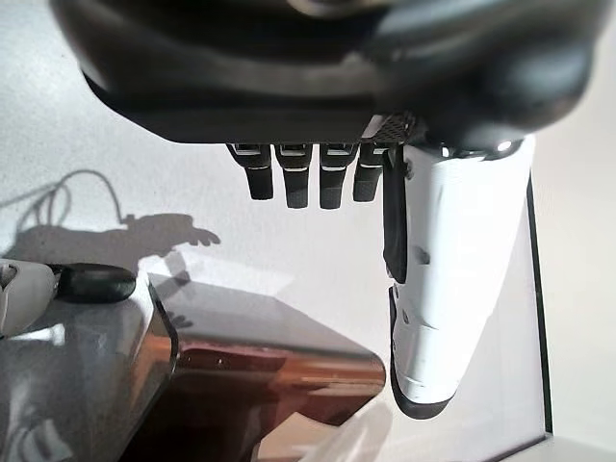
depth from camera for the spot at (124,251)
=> 56.4 centimeters
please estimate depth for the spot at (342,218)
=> 87.4 centimeters
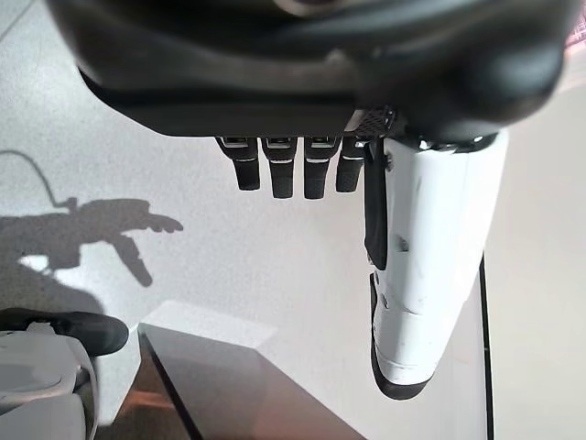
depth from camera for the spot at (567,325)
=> 126.9 centimeters
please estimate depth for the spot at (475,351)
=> 150.9 centimeters
